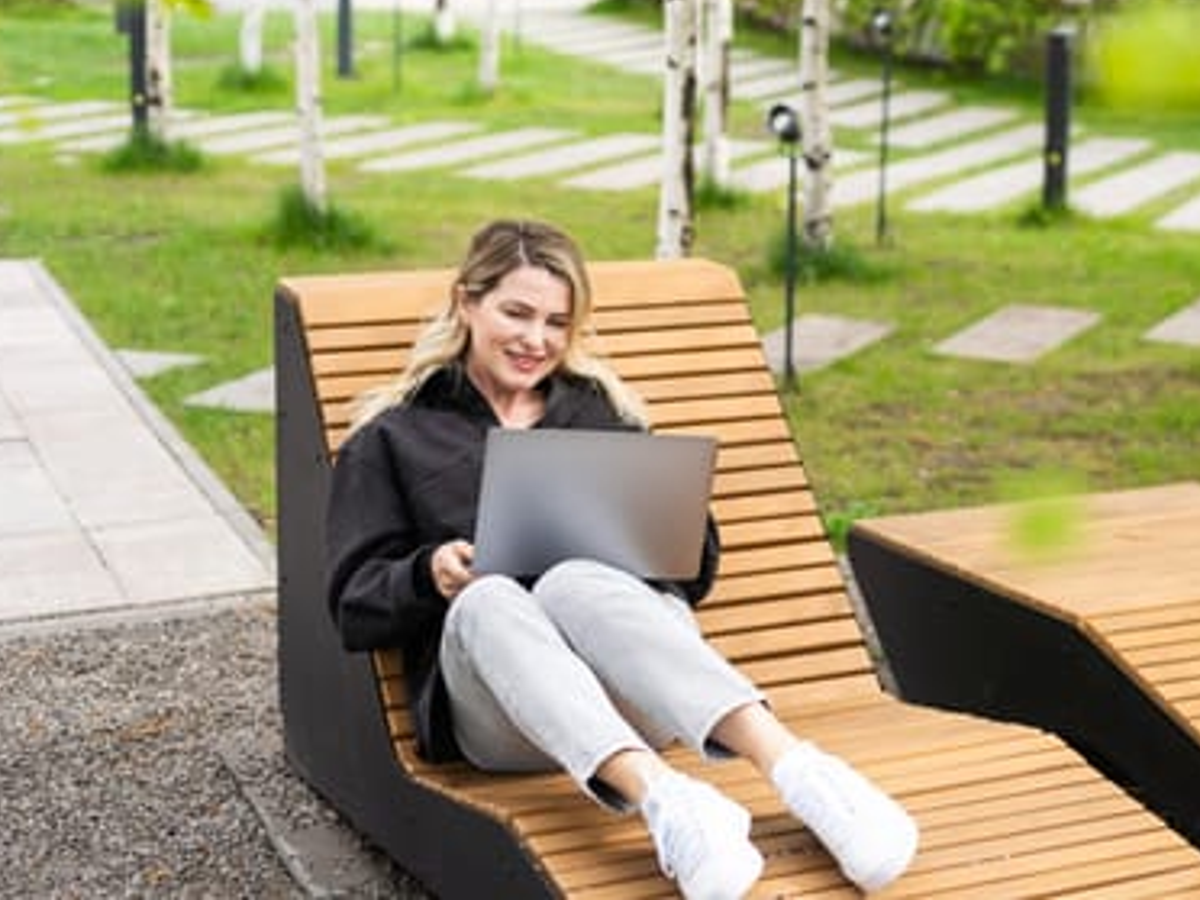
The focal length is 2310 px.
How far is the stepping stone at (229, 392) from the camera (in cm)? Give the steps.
Edges: (185, 399), (274, 399)
Real size ≈ 30.7 cm
Size in the image = 274 - 185 = 89 px
Distance from the camera = focal length * real size / size in the image = 2310 * 30.7 / 89 = 796.8 cm
